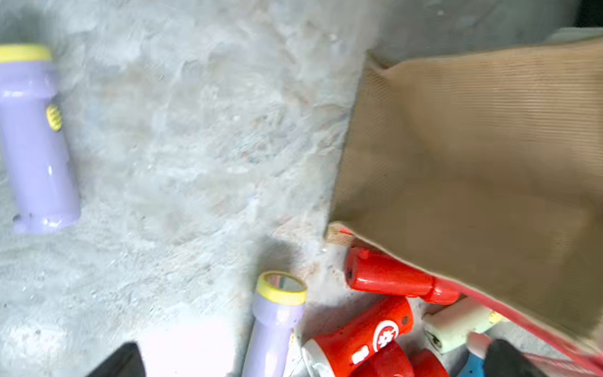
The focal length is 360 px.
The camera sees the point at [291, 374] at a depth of 38cm.
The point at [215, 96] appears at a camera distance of 32cm.
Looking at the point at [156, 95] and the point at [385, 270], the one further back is the point at [385, 270].
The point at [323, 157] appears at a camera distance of 36cm.
